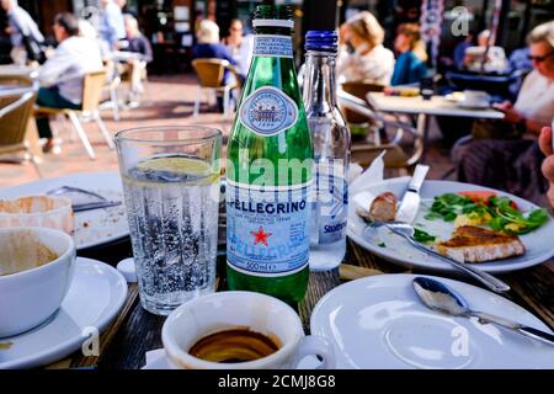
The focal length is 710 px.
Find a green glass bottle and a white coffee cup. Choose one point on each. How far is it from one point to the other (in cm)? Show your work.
Green glass bottle: pixel (270, 170), depth ≈ 56.9 cm
White coffee cup: pixel (243, 318), depth ≈ 45.7 cm
Offset across the image ≈ 10.1 cm
Depth offset = 56.9 - 45.7 = 11.2 cm
Distance = √(offset across the image² + depth offset²) = √(10.1² + 11.2²) = 15.1 cm
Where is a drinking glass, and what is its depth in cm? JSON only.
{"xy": [172, 211], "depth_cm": 53.7}
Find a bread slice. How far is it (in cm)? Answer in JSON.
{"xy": [480, 245], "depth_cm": 63.9}
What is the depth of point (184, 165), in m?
0.54
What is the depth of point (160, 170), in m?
0.53
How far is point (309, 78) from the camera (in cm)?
65.6
